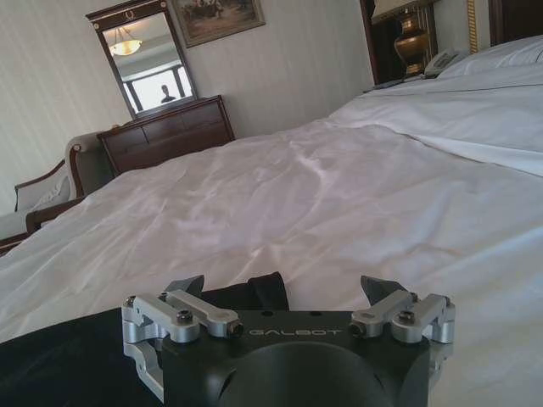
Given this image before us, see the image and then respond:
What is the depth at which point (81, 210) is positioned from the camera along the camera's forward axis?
1070 millimetres

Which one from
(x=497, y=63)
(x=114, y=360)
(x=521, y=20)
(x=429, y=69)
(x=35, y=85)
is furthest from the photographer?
(x=35, y=85)

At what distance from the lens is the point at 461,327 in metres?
0.262

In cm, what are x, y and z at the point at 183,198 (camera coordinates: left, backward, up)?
(21.4, -85.0, 1.9)

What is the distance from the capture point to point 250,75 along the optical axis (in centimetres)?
332.8

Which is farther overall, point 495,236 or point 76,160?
point 76,160

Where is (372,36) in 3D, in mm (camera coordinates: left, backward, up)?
(-1011, -3164, 1628)

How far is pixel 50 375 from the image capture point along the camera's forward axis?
0.308 meters

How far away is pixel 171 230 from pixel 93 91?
10.483ft

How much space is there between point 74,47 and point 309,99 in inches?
90.54

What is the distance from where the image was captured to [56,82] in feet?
10.345

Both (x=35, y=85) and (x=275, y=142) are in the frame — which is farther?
(x=35, y=85)

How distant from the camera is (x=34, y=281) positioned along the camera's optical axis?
60.6cm

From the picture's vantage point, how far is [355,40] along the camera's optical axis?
10.782 ft

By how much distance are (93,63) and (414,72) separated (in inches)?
111.51

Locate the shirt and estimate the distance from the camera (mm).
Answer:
[68, 357], 323 mm

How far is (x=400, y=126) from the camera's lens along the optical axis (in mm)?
807

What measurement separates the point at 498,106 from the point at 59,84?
11.984 feet
